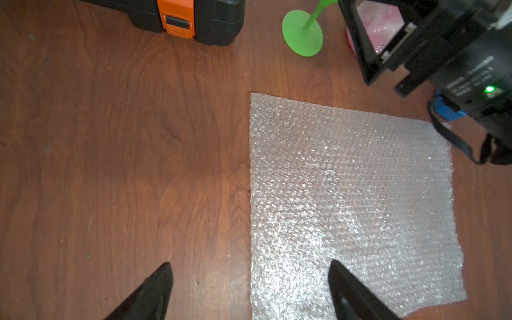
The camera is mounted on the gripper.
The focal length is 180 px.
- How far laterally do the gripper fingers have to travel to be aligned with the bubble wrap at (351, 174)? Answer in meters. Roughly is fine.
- 0.15 meters right.
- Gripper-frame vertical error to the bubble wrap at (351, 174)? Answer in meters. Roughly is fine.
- 0.05 meters down.
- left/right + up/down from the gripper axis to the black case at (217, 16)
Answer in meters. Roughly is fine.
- 0.04 meters left / 0.13 meters up.
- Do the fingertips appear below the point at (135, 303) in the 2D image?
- No.
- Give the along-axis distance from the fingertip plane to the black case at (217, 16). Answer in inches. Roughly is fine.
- Around 7 inches.
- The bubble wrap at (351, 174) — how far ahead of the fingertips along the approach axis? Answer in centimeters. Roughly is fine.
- Around 18 centimeters.
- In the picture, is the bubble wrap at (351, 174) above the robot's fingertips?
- Yes.
